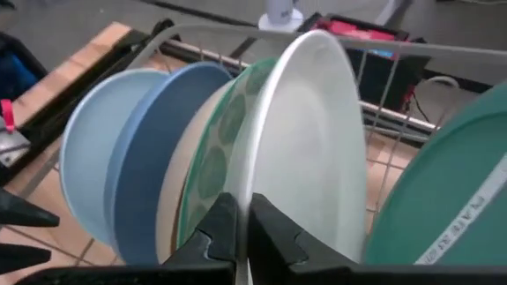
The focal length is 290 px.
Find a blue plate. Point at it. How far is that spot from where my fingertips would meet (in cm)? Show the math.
Where the fingertips would meet: at (252, 206), depth ≈ 10.9 cm
Blue plate: at (104, 109), depth ≈ 25.8 cm
Forward = object depth − fingertip depth = 25.8 − 10.9 = 14.9 cm
Right of the fingertips ≈ -11.9 cm
Down from the fingertips ≈ -6.1 cm
Straight-line distance = √(forward² + right² + down²) = √(14.9² + (-11.9)² + (-6.1)²) = 20.0 cm
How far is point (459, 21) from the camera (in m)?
1.585
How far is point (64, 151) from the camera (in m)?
0.240
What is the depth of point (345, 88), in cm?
19.2
